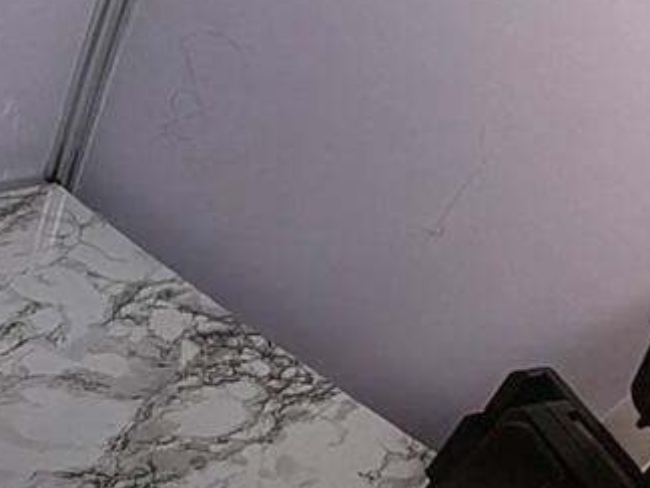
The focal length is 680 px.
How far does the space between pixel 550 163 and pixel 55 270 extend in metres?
0.487

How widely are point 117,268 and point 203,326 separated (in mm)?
113

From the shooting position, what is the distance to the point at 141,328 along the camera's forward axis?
0.619m

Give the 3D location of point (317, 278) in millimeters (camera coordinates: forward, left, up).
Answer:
(721, 7, -36)

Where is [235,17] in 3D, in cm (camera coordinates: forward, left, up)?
(69.5, 9.6, 24.2)

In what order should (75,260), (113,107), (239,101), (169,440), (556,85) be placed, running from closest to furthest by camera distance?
(169,440)
(556,85)
(75,260)
(239,101)
(113,107)

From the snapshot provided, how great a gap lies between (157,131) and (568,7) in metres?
0.474

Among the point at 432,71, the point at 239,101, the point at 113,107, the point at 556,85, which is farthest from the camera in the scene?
the point at 113,107

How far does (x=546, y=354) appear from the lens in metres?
0.634

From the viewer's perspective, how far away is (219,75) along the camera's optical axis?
2.361 feet

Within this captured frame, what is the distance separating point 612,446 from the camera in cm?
15.9

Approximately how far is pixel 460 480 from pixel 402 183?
1.740ft

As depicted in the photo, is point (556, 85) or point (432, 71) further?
point (432, 71)

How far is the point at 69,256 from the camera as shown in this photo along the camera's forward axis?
2.193ft

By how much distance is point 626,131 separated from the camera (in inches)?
21.97

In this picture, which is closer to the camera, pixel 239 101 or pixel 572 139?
pixel 572 139

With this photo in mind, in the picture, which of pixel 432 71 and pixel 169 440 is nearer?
pixel 169 440

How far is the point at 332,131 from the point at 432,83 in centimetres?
11.6

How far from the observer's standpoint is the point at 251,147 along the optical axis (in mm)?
722

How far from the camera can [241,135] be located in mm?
723

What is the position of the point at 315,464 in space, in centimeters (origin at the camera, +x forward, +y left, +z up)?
(56.0, 0.8, -18.9)

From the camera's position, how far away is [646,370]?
0.127m

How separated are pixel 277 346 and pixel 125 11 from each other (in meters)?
0.425
